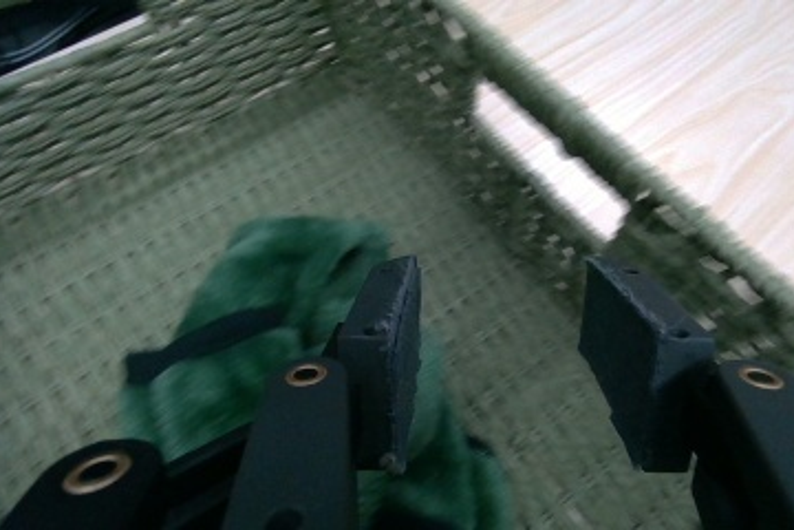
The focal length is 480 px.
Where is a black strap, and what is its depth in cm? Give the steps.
Position in the image: (199, 336)
Endpoints: (127, 372), (283, 311)
Apparent size = √((283 − 127)² + (372 − 311)²) = 168 px
True size ≈ 5.1 cm
Depth = focal length × true size / apparent size = 480 × 5.1 / 168 = 14.6 cm
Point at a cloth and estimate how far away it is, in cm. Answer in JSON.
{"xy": [281, 259], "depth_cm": 21.3}
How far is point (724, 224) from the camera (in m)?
0.269
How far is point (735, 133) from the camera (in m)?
0.299
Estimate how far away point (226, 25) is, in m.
0.261
